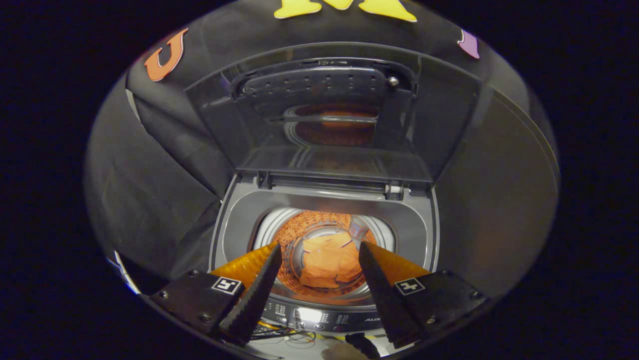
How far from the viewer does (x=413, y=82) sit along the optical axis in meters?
0.109

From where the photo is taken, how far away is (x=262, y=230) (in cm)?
29.1

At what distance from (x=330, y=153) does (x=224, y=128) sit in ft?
0.526

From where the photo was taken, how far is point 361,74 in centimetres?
11.3

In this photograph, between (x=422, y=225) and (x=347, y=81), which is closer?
(x=347, y=81)

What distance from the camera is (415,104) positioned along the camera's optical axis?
0.428ft

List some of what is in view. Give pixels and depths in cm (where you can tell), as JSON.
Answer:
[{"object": "top-loading washing machine", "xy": [418, 226], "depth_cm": 19.8}, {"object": "drum", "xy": [292, 235]}, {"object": "small square black-and-white marker", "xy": [226, 285], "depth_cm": 5.7}, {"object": "control panel", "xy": [319, 316]}, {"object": "small pale fitting", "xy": [357, 229]}]

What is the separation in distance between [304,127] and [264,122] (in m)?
0.052

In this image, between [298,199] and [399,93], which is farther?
[298,199]

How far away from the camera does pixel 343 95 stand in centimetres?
13.9

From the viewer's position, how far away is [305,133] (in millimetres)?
192

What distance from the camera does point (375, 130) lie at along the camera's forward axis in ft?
0.565

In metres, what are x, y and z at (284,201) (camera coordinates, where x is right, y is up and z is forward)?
(-0.070, -0.040, 0.278)

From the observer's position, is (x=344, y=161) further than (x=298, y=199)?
No

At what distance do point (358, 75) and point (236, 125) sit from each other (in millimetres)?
168

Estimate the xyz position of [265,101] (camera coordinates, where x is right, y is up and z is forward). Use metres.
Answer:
(-0.066, 0.104, 0.152)

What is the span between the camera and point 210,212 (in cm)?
91.8

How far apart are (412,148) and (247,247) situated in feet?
1.074
